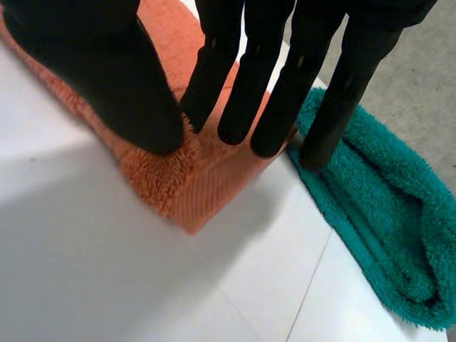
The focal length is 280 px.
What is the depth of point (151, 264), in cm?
10.9
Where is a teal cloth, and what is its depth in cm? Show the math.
Position in the image: (377, 192)
Opposite edges: (350, 250), (444, 187)
Apparent size = √((444 - 350)² + (250 - 187)²) = 113 px
Physical size ≈ 7.2 cm
Depth = focal length × physical size / apparent size = 280 × 7.2 / 113 = 17.8 cm
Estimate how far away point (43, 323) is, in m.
0.079
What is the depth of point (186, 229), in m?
0.127
